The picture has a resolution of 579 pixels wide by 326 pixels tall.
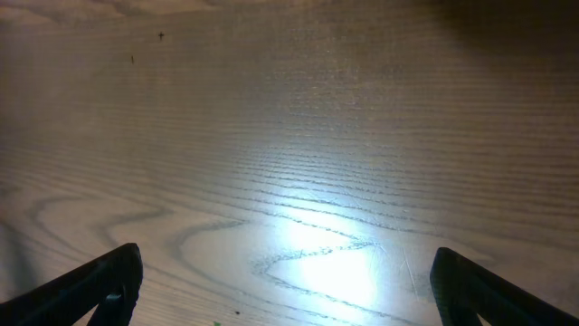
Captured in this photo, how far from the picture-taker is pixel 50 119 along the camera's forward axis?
0.314 metres

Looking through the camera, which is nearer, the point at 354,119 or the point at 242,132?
the point at 354,119

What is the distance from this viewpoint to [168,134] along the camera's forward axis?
27.1cm

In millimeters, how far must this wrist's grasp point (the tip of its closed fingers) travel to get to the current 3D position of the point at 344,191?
145

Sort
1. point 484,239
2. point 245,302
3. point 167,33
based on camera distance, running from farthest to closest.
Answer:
point 245,302 → point 167,33 → point 484,239

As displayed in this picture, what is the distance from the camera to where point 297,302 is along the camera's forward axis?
268 mm

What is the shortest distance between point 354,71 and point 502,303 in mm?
174

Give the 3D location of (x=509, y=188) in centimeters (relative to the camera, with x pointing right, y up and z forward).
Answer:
(15.1, -1.8, 19.6)

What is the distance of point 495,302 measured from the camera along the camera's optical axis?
67 mm

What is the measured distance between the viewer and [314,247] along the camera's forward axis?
0.822ft

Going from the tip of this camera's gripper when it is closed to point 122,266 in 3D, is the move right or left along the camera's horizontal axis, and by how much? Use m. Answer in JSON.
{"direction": "left", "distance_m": 0.048}

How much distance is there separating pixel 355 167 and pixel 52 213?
358mm

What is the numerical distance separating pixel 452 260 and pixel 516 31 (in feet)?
0.555

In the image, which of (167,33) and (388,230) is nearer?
(388,230)

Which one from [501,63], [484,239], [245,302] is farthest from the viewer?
[245,302]

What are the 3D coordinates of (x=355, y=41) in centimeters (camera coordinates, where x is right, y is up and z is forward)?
(4.8, 8.5, 20.5)

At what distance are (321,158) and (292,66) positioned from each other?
74mm

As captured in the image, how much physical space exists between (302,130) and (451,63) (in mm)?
111

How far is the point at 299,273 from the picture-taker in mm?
261

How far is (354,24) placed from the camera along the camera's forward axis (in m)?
0.203

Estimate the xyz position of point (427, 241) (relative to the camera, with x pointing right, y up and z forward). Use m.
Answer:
(0.106, -0.060, 0.221)

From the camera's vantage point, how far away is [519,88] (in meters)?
0.182

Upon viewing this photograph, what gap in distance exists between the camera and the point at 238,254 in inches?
10.88

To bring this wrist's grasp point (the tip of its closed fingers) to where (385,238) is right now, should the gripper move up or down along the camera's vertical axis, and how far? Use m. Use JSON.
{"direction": "down", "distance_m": 0.026}

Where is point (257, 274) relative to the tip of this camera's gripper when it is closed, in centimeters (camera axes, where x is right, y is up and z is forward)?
(-2.7, -7.1, 18.0)

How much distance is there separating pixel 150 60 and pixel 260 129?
4.67 inches

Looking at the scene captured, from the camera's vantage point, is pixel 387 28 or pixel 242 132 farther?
pixel 242 132
